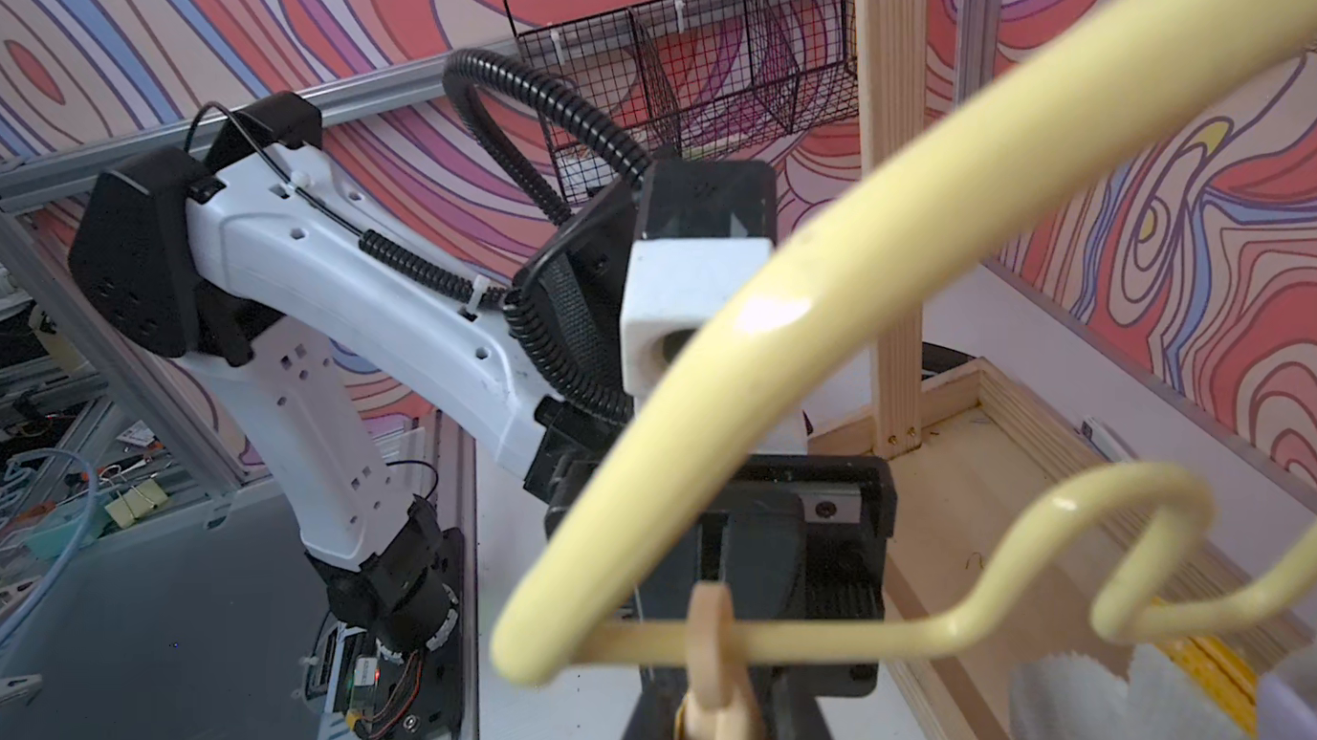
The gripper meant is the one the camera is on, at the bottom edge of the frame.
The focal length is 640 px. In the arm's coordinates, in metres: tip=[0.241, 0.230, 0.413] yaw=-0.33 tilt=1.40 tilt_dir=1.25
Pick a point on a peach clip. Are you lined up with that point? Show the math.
Peach clip: pixel (716, 638)
Where the gripper would land if lowered straight down: (736, 713)
Gap right in the image ≈ -0.001 m
Gap up in the image ≈ -0.001 m
Image right, in the arm's axes = (cos(yaw), sin(yaw)) = (cos(-0.33), sin(-0.33)) = (0.946, -0.324)
Image up, in the arm's axes = (-sin(yaw), cos(yaw)) = (0.324, 0.946)
Move = gap right × image right + gap up × image up = -0.001 × (0.946, -0.324) + (-0.001) × (0.324, 0.946) = (-0.001, -0.001) m
New position = tip + move = (0.241, 0.230) + (-0.001, -0.001) = (0.240, 0.229) m
Distance to move = √((-0.001)² + (-0.001)²) = 0.001 m
Lined up (within 0.02 m)? 0.001 < 0.02, so yes
